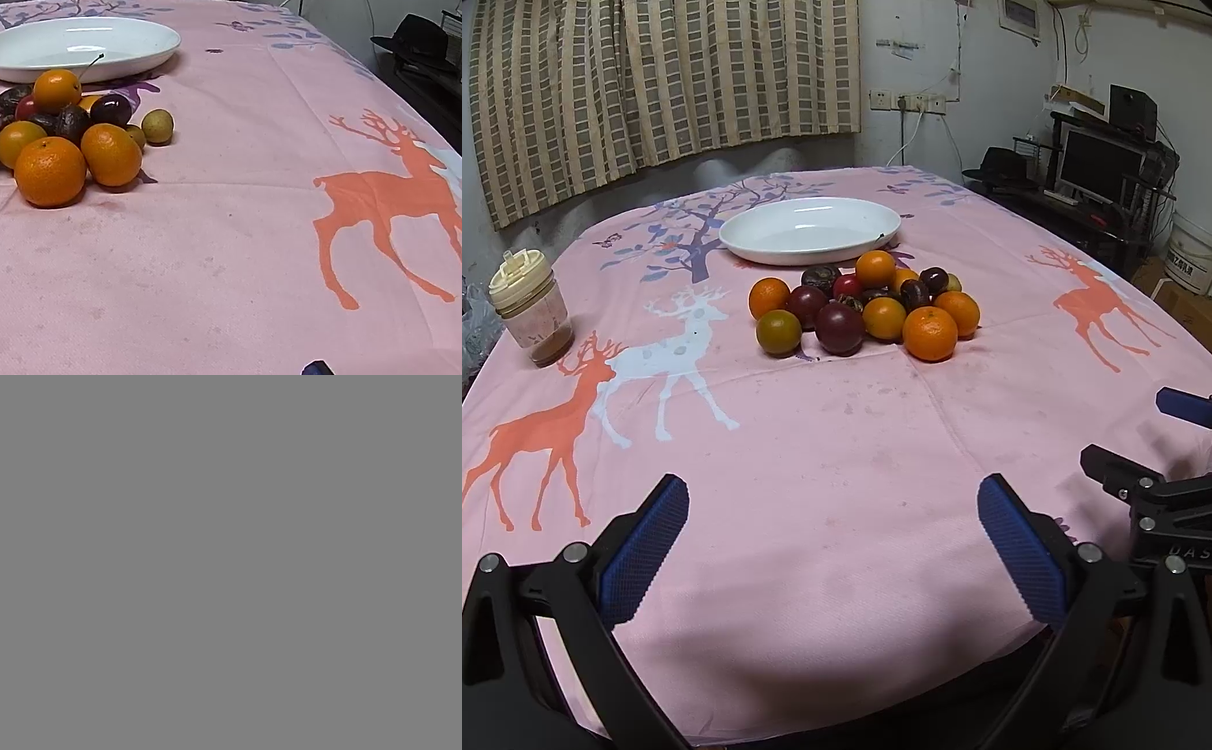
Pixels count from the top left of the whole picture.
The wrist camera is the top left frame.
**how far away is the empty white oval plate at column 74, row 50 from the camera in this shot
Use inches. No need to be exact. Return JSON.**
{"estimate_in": 19}

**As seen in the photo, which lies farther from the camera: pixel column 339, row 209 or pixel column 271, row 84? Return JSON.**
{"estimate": "pixel column 271, row 84"}

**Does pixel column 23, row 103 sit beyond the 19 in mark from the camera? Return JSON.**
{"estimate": false}

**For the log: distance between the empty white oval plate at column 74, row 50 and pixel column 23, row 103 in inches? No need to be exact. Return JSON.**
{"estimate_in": 9}

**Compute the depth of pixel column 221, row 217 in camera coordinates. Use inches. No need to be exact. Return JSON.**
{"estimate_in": 9}

